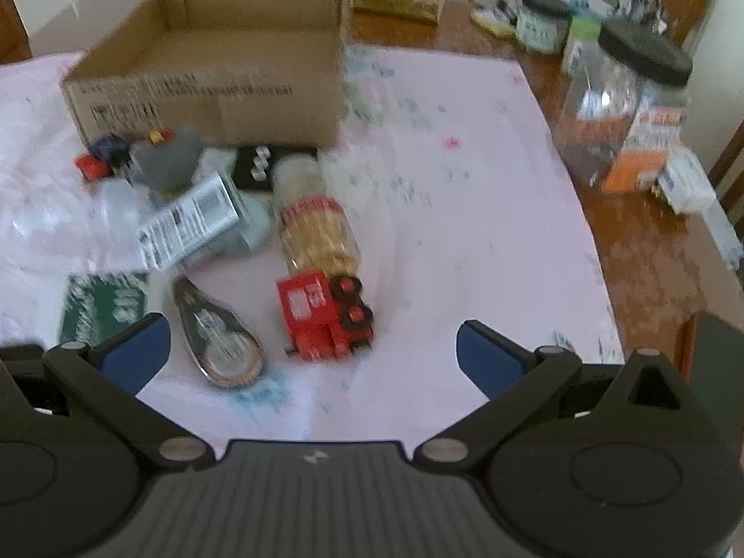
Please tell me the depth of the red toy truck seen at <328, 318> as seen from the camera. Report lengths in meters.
0.246
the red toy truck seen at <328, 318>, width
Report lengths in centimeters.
4.9
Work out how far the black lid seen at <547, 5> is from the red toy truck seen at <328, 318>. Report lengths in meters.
0.509
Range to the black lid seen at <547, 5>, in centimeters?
48.2
